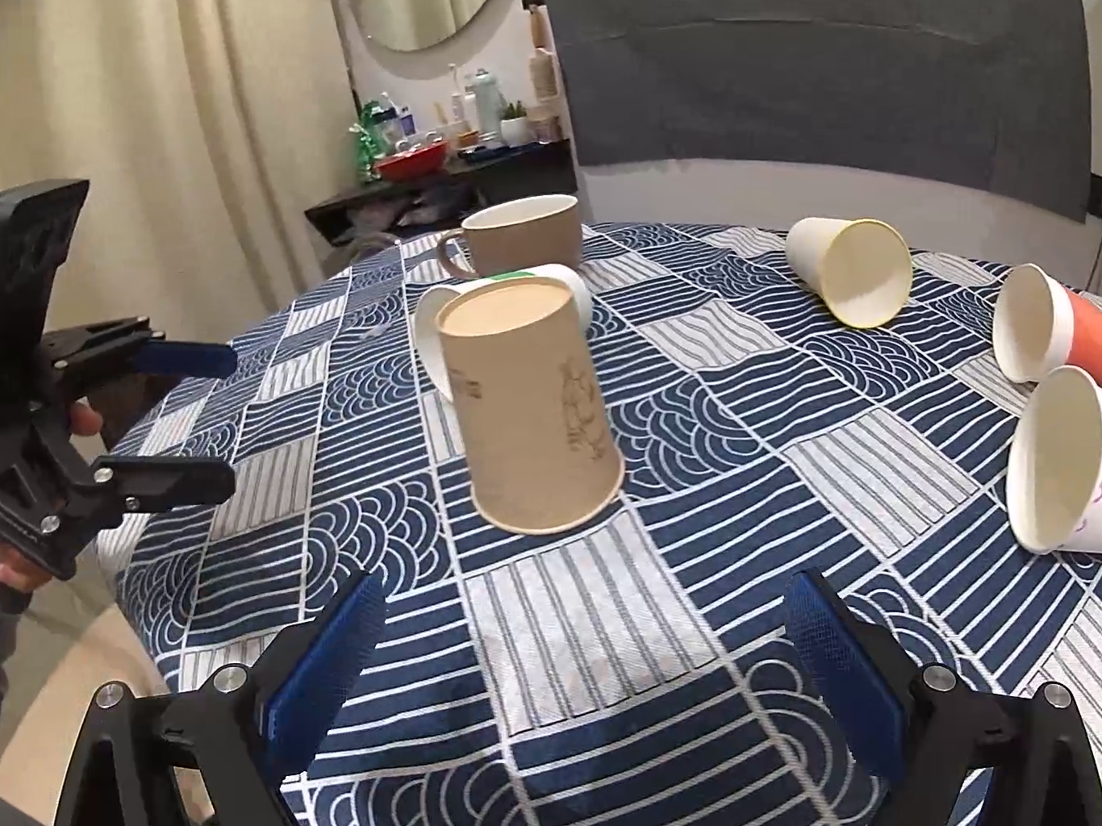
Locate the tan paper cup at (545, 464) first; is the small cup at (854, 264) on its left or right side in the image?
right

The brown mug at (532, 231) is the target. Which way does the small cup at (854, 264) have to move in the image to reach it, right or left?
left

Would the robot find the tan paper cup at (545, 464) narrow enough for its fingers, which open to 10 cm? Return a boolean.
true

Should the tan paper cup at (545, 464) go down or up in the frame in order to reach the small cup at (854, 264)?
up

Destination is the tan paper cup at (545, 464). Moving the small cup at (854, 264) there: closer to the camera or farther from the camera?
closer

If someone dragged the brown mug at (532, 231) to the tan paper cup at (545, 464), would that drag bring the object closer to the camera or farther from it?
closer

